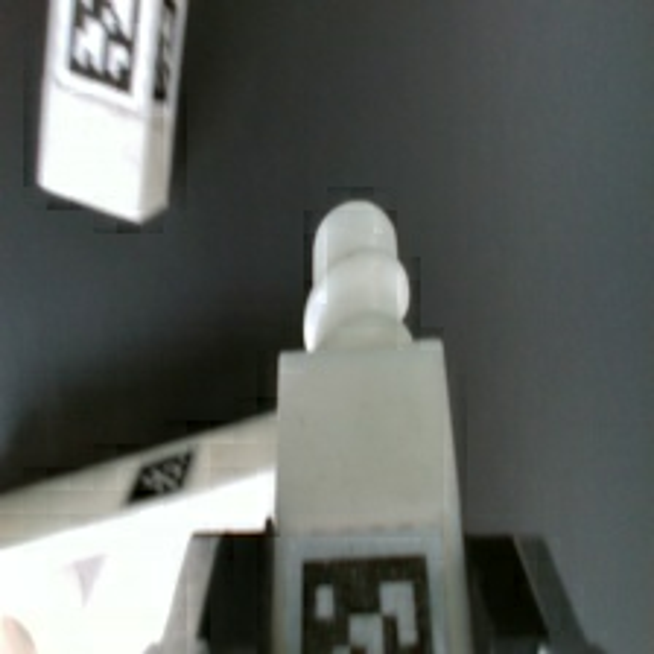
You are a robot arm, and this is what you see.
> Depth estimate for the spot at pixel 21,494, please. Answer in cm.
17.8 centimetres
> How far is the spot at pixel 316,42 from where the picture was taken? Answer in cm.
16.9 centimetres
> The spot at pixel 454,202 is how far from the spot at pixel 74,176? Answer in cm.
13.2 centimetres
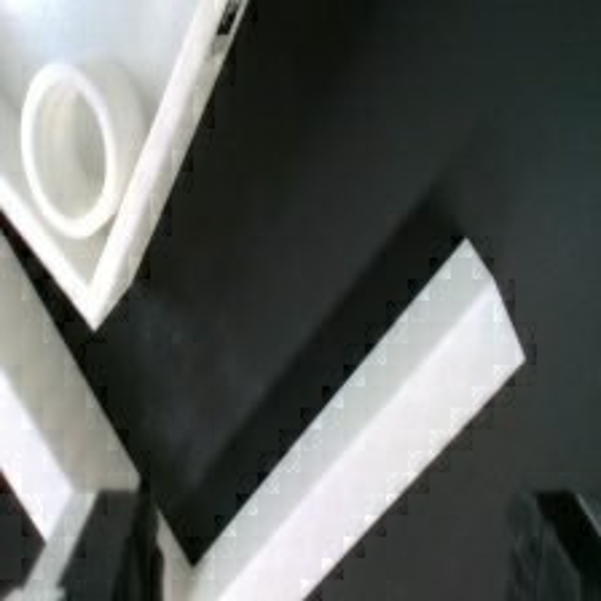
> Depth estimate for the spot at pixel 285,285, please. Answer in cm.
17.4 centimetres
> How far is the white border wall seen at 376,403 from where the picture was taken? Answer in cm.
15.3 centimetres
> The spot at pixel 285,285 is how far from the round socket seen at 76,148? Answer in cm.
8.7 centimetres
